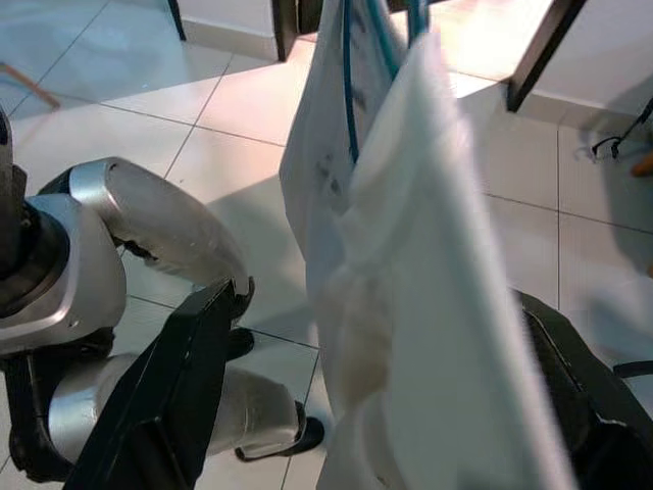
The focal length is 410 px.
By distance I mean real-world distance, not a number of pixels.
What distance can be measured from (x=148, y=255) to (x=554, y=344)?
1.549ft

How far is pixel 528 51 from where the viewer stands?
3.669ft

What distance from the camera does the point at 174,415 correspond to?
72 millimetres

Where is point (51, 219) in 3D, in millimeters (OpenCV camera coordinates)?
(-203, -15, 305)

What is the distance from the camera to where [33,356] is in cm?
30.5

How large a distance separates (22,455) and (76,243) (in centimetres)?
15.9

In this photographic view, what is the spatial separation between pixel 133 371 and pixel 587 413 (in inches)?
3.08

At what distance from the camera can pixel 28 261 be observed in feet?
0.89

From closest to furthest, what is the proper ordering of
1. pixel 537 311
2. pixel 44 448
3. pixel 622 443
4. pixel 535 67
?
1. pixel 622 443
2. pixel 537 311
3. pixel 44 448
4. pixel 535 67

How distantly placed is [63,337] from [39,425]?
0.07 meters

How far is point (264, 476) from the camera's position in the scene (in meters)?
0.82

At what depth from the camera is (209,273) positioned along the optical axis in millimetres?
574

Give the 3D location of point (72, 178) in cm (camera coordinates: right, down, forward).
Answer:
(-23.4, -5.8, 38.2)

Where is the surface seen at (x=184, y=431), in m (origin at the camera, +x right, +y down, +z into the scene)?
(-0.026, 0.035, 0.076)

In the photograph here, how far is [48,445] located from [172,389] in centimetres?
31.0

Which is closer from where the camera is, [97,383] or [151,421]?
[151,421]

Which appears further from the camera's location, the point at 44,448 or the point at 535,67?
the point at 535,67

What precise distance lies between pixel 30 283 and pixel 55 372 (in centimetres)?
8.0

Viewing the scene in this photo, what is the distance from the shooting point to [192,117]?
1.21 metres

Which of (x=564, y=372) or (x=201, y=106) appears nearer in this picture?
(x=564, y=372)

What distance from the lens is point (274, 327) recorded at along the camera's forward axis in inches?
37.21

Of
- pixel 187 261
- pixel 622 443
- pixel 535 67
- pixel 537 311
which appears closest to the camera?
pixel 622 443

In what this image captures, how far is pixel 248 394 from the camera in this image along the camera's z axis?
17.78 inches
